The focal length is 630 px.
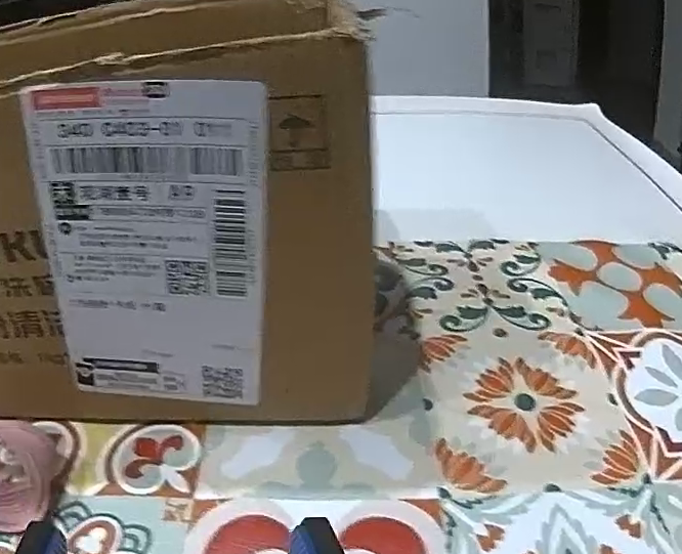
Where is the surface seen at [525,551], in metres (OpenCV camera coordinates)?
(0.069, 0.091, 0.201)

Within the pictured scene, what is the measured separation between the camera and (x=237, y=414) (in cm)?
24.6

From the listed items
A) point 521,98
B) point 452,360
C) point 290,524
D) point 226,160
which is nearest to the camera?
point 226,160

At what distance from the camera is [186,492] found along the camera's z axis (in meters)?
0.222

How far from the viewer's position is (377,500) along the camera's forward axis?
0.725 ft

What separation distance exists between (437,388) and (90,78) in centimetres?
18.7

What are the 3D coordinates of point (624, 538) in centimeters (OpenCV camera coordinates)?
(11.1, 8.9, 20.4)

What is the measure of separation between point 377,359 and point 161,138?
0.492 feet

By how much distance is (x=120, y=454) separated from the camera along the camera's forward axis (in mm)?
236

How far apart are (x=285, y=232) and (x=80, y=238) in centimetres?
6.8

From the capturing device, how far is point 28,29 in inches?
11.33

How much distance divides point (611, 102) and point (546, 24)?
55.9cm

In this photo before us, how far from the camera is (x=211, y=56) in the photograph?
0.168 metres

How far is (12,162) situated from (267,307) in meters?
0.099

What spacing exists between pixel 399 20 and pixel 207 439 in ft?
4.274

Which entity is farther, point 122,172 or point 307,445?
point 307,445

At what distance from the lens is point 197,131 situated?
0.591 feet

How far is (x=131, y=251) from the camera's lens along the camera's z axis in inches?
7.94

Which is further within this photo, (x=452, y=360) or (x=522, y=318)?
(x=522, y=318)

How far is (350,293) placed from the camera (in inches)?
8.50

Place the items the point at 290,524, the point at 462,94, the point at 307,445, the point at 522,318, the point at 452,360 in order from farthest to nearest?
the point at 462,94 → the point at 522,318 → the point at 452,360 → the point at 307,445 → the point at 290,524

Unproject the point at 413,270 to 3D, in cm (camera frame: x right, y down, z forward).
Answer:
(4.1, -0.4, 35.5)

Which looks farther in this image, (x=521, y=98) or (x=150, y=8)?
(x=521, y=98)
